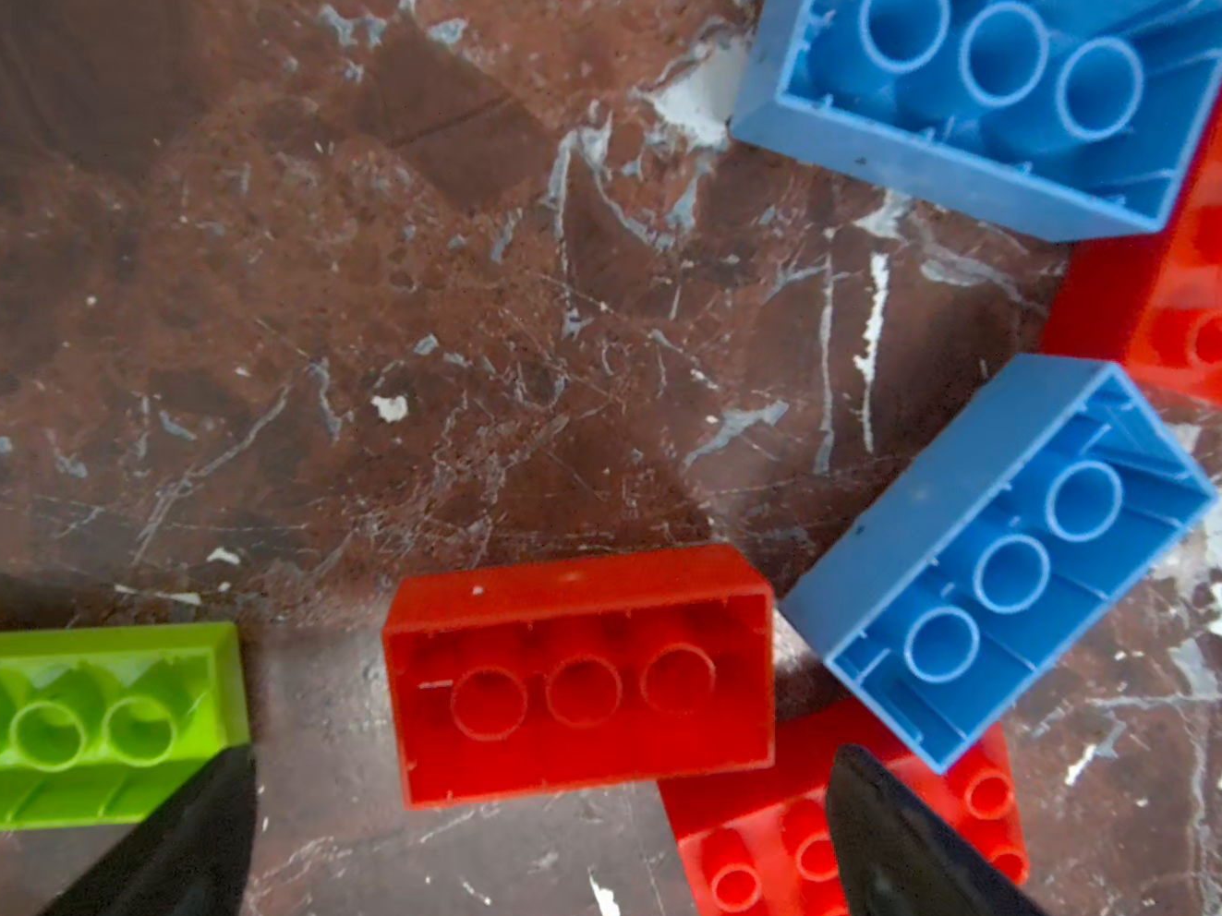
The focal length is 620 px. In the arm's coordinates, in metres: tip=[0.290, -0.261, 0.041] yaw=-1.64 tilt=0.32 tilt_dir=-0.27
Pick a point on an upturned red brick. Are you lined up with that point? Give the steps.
Upturned red brick: pixel (577, 675)
Going straight down, the gripper lands at: (527, 730)
Error right in the picture ≈ 0.008 m
Error up in the picture ≈ 0.008 m
Picture right, in the arm's axes = (cos(yaw), sin(yaw)) = (cos(-1.64), sin(-1.64)) = (-0.069, -0.998)
Picture up, in the arm's axes = (-sin(yaw), cos(yaw)) = (0.998, -0.069)
Move = error right × picture right + error up × picture up = 0.008 × (-0.069, -0.998) + 0.008 × (0.998, -0.069) = (0.007, -0.009) m
Goal = tip + move = (0.290, -0.261) + (0.007, -0.009) = (0.297, -0.270) m
Length of the move = √(0.007² + (-0.009)²) = 0.011 m
Lined up (within 0.02 m)? 0.011 < 0.02, so yes
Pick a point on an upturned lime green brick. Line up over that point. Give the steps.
Upturned lime green brick: pixel (40, 730)
Going straight down, the gripper lands at: (527, 730)
Error right in the picture ≈ -0.089 m
Error up in the picture ≈ -0.004 m
Picture right, in the arm's axes = (cos(yaw), sin(yaw)) = (cos(-1.64), sin(-1.64)) = (-0.069, -0.998)
Picture up, in the arm's axes = (-sin(yaw), cos(yaw)) = (0.998, -0.069)
Move = error right × picture right + error up × picture up = -0.089 × (-0.069, -0.998) + (-0.004) × (0.998, -0.069) = (0.002, 0.089) m
Goal = tip + move = (0.290, -0.261) + (0.002, 0.089) = (0.292, -0.172) m
Length of the move = √(0.002² + 0.089²) = 0.089 m
Already lined up (within 0.02 m)? 0.089 ≥ 0.02, so no
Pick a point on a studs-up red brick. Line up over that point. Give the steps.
Studs-up red brick: pixel (761, 878)
Going straight down, the gripper lands at: (527, 730)
Error right in the picture ≈ 0.044 m
Error up in the picture ≈ -0.034 m
Picture right, in the arm's axes = (cos(yaw), sin(yaw)) = (cos(-1.64), sin(-1.64)) = (-0.069, -0.998)
Picture up, in the arm's axes = (-sin(yaw), cos(yaw)) = (0.998, -0.069)
Move = error right × picture right + error up × picture up = 0.044 × (-0.069, -0.998) + (-0.034) × (0.998, -0.069) = (-0.037, -0.042) m
Goal = tip + move = (0.290, -0.261) + (-0.037, -0.042) = (0.253, -0.303) m
Length of the move = √((-0.037)² + (-0.042)²) = 0.056 m
Already lined up (within 0.02 m)? 0.056 ≥ 0.02, so no
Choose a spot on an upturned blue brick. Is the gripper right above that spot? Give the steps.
Upturned blue brick: pixel (1000, 563)
Going straight down, the gripper lands at: (527, 730)
Error right in the picture ≈ 0.084 m
Error up in the picture ≈ 0.026 m
Picture right, in the arm's axes = (cos(yaw), sin(yaw)) = (cos(-1.64), sin(-1.64)) = (-0.069, -0.998)
Picture up, in the arm's axes = (-sin(yaw), cos(yaw)) = (0.998, -0.069)
Move = error right × picture right + error up × picture up = 0.084 × (-0.069, -0.998) + 0.026 × (0.998, -0.069) = (0.020, -0.086) m
Goal = tip + move = (0.290, -0.261) + (0.020, -0.086) = (0.310, -0.347) m
Length of the move = √(0.020² + (-0.086)²) = 0.088 m
Lined up (within 0.02 m)? 0.088 ≥ 0.02, so no
